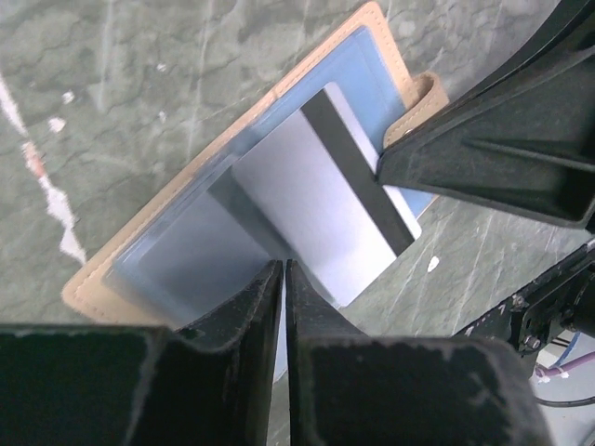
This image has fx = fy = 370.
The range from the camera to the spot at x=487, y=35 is 18.9 cm.
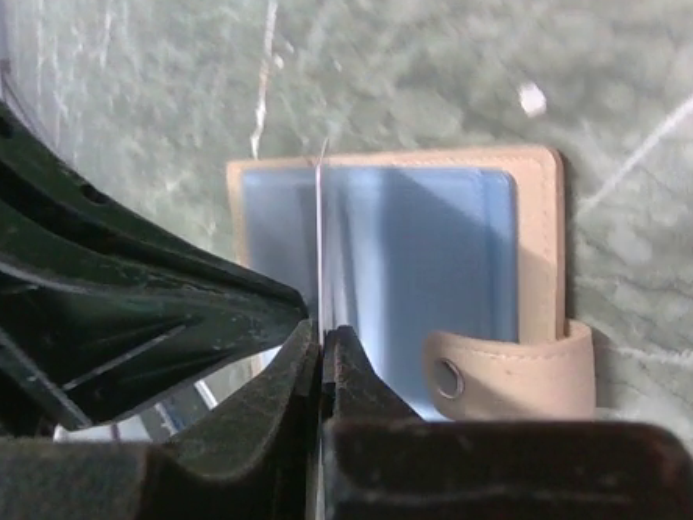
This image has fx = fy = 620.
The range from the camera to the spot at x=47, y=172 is 18.8 cm.
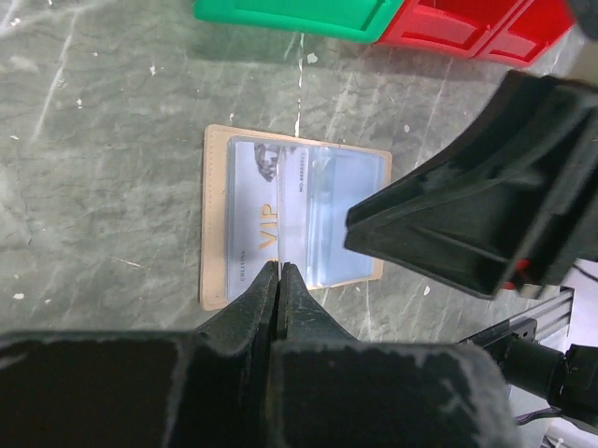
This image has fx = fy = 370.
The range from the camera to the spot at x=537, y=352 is 44.9 cm.
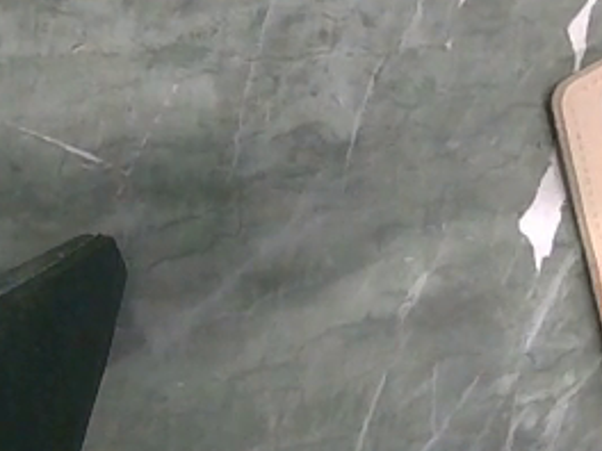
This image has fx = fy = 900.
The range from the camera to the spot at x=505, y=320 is 20.4 cm.
